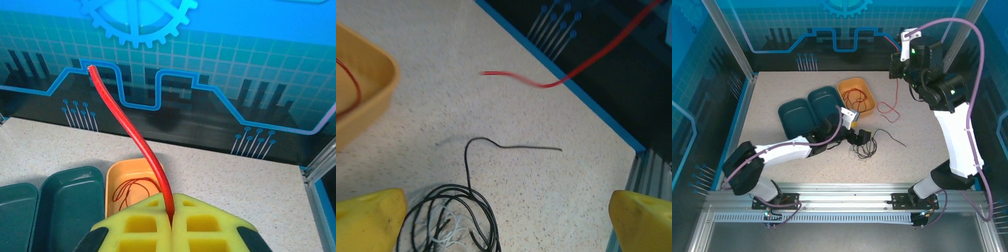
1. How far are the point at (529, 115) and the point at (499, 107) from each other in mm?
About 66 millimeters.
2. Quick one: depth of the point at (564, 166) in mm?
About 378 millimeters.
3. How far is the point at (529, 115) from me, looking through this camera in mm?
About 418 millimeters.
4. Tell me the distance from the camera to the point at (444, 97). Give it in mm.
About 349 millimeters.
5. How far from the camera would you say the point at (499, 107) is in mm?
About 393 millimeters.
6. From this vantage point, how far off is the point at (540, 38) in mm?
About 609 millimeters.
